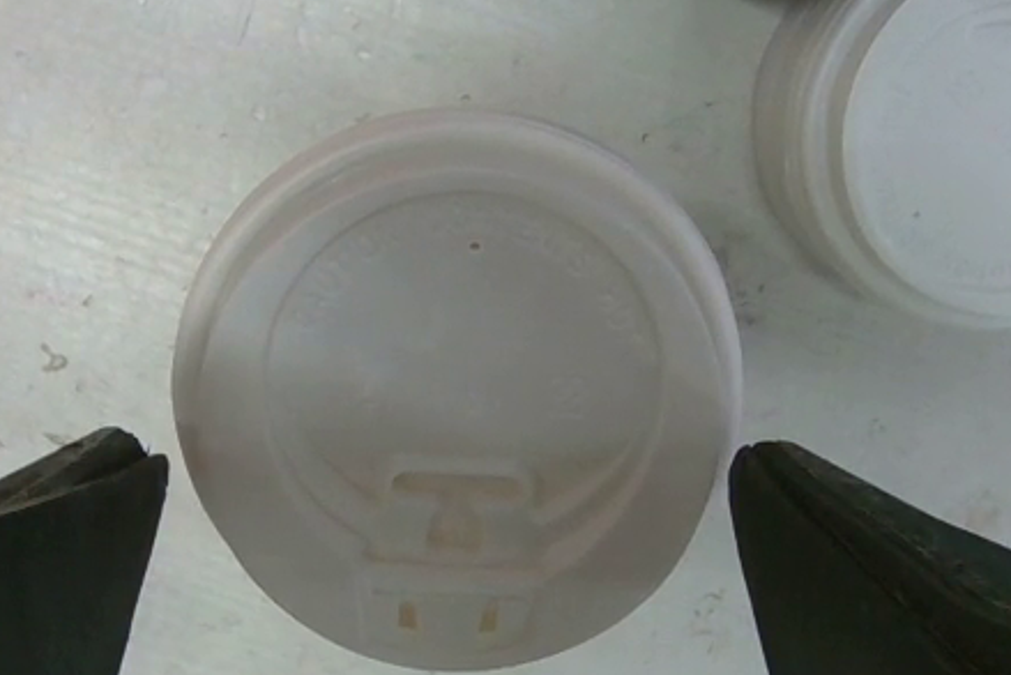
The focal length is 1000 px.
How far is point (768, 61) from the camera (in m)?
0.243
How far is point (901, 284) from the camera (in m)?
0.214
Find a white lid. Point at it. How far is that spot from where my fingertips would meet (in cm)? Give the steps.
Where the fingertips would meet: at (439, 448), depth ≈ 14.9 cm
White lid: at (457, 339), depth ≈ 14.5 cm
Forward = object depth - fingertip depth = 14.5 - 14.9 = -0.4 cm
Right of the fingertips ≈ 0.3 cm
Down from the fingertips ≈ -1.6 cm
Straight-line distance = sqrt(forward^2 + right^2 + down^2) = sqrt((-0.4)^2 + 0.3^2 + (-1.6)^2) = 1.7 cm
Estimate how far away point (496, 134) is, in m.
0.142
